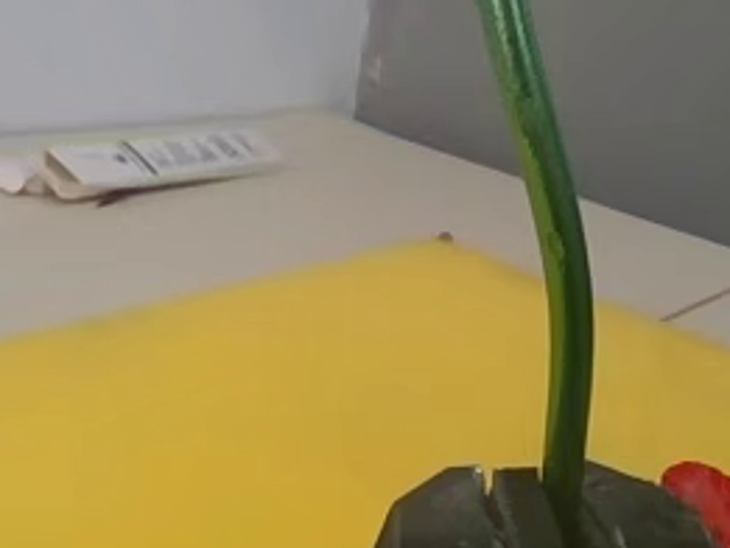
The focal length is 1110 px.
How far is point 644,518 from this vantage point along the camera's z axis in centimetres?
7.3

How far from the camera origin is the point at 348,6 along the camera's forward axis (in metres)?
0.864

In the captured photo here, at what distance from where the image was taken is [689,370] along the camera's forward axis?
1.373 ft

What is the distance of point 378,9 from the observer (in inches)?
34.41

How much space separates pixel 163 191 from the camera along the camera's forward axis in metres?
0.616

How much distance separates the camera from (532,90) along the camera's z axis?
0.259ft
